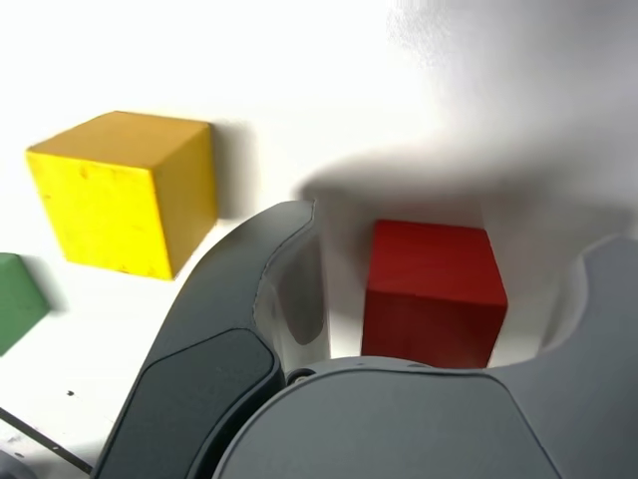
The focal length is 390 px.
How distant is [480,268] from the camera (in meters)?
0.12

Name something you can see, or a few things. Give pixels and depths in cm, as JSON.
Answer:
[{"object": "red cube", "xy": [431, 289], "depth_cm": 11.3}]

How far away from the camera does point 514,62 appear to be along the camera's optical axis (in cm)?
10.9

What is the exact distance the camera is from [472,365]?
121 millimetres

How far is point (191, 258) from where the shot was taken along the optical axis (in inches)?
6.91

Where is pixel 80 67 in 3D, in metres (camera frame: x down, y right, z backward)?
(-0.060, -0.082, -0.135)

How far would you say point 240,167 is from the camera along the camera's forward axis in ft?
0.47

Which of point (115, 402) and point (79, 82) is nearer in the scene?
point (79, 82)

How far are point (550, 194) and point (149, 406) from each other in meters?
0.13

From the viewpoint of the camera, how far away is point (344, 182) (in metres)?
0.14

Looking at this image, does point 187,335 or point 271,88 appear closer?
point 187,335

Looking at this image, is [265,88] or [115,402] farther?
[115,402]

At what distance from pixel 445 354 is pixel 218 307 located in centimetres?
7.6

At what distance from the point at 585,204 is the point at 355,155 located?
77 millimetres

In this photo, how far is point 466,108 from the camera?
4.64 inches

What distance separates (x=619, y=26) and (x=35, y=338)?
0.31 metres

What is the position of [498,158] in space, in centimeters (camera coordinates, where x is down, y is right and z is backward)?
(-2.6, 5.9, -12.4)

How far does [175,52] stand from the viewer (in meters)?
0.13
